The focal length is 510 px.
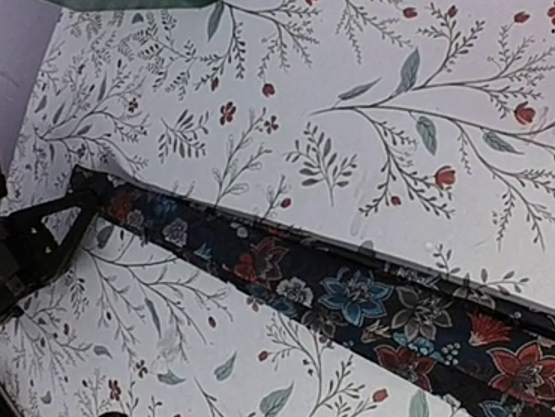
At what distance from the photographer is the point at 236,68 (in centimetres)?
37.0

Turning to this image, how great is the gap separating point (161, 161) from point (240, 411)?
204 millimetres

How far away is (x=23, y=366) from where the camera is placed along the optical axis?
20.62 inches

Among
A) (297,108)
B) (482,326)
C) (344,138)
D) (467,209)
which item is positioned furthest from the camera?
(297,108)

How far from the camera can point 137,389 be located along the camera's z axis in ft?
1.27

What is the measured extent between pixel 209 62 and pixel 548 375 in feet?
1.06

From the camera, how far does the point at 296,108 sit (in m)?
0.33

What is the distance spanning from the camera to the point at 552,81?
225 millimetres

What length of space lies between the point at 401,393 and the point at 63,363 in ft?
1.16

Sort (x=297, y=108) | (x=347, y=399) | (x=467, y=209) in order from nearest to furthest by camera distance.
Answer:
(x=467, y=209) → (x=347, y=399) → (x=297, y=108)

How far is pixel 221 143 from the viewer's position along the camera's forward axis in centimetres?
36.5

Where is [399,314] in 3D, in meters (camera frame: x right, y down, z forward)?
(0.059, 0.052, 0.242)

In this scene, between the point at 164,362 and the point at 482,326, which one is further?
the point at 164,362

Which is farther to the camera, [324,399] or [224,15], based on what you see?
[224,15]

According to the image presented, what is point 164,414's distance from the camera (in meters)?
0.36

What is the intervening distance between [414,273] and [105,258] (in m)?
0.29

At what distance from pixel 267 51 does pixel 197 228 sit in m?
0.13

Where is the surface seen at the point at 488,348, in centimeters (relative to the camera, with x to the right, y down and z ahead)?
(9.5, 6.5, 21.5)

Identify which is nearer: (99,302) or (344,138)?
(344,138)

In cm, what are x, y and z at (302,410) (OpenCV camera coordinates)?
(1.3, 12.0, 28.9)

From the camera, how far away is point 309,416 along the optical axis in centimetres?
28.5

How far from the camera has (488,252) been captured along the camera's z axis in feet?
0.77

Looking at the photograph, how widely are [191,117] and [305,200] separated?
134 mm
